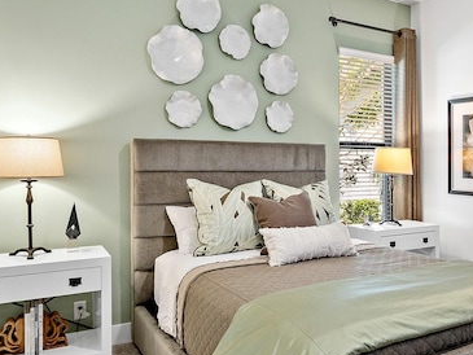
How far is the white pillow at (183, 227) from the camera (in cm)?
304.1
